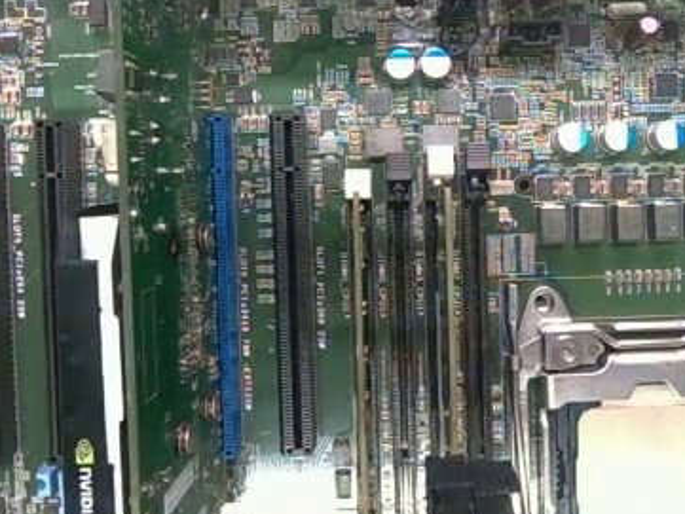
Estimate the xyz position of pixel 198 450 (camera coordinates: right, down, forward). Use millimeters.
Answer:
(-32, 43, 177)

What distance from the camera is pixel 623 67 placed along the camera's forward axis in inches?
7.76

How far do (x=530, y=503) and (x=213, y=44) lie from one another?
15.1cm

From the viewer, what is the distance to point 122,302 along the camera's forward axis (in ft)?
0.468

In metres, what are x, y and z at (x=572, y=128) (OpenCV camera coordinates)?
(0.060, -0.034, 0.192)

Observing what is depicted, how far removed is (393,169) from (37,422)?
0.120m

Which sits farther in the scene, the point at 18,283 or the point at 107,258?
the point at 18,283

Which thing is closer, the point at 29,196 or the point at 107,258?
the point at 107,258

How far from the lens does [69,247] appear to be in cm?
14.4

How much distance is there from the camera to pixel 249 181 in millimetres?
207

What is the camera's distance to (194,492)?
0.578ft

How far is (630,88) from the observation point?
197 mm

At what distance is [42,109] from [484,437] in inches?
5.87

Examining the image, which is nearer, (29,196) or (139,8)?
(139,8)

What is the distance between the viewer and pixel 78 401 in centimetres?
14.2

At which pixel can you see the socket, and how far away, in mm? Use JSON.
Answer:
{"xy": [651, 467], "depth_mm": 198}

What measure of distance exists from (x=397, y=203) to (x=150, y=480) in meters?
0.090

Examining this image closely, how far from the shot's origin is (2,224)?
0.210 meters
